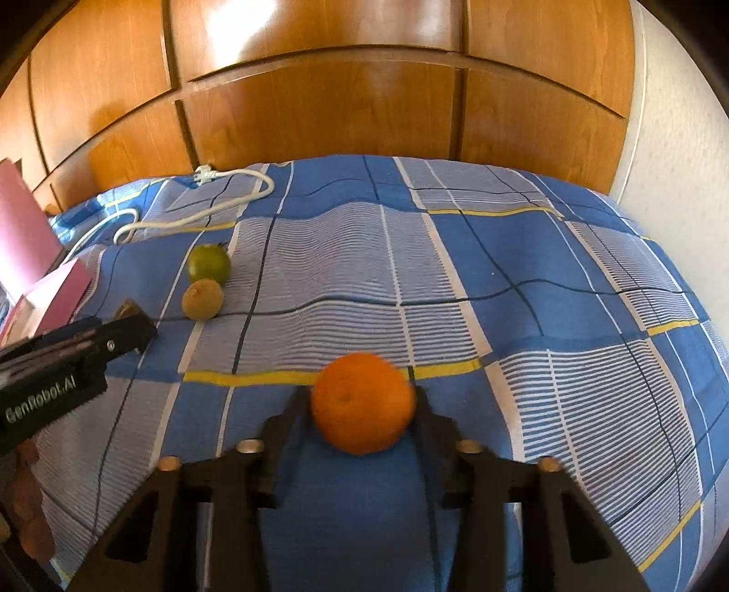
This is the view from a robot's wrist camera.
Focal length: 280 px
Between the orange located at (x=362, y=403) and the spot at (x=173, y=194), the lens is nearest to the orange located at (x=362, y=403).
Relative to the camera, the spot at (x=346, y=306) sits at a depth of 16.1 cm.
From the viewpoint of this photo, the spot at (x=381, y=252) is 19.1 cm away.
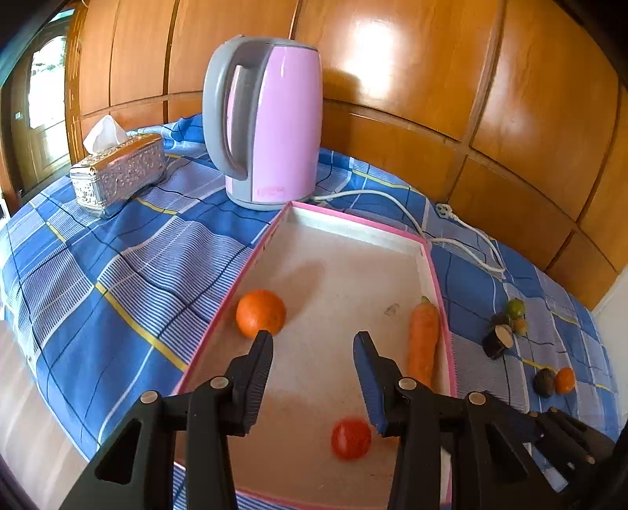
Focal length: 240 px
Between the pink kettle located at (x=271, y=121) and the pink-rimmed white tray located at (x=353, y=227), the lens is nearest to the pink kettle.
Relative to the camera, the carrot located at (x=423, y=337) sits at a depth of 18.1 cm.
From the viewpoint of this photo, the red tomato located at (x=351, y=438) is 12.4 cm away.
